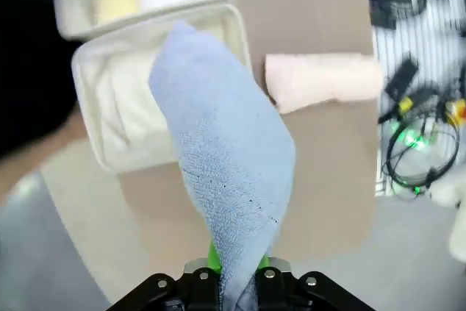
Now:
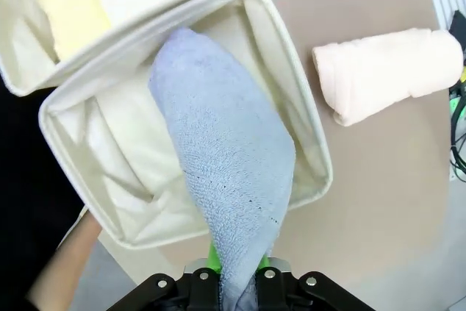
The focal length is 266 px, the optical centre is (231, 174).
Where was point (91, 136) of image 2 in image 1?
[99, 86]
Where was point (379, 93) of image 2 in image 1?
[307, 90]
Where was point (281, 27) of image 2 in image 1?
[240, 33]
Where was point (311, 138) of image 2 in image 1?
hidden
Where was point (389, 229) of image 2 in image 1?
[318, 215]
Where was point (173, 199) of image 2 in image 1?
[148, 145]
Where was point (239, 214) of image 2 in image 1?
moved
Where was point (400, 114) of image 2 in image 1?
[330, 116]
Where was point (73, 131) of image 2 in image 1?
[91, 79]
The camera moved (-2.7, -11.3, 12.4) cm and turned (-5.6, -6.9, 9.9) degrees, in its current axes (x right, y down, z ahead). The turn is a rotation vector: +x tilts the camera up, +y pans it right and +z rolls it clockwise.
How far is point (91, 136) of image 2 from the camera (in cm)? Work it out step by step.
In image 1: (99, 86)
Lens distortion: too large to triangulate
Depth by eye: about 34.4 cm
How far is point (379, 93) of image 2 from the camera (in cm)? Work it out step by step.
In image 1: (307, 90)
Lens distortion: too large to triangulate
Depth by eye: about 27.4 cm
